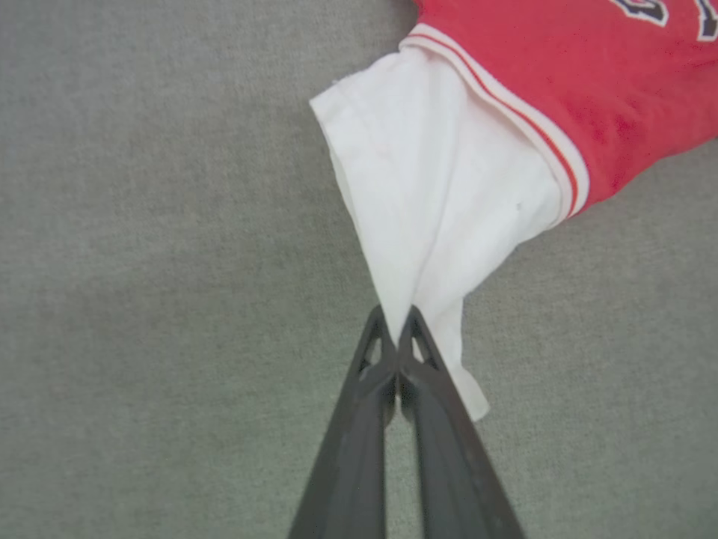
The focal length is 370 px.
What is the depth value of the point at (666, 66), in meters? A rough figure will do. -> 0.16
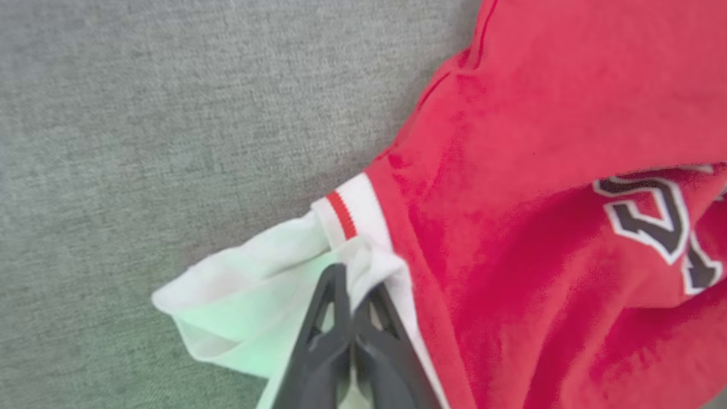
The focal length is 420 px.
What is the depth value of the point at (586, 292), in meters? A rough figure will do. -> 0.14
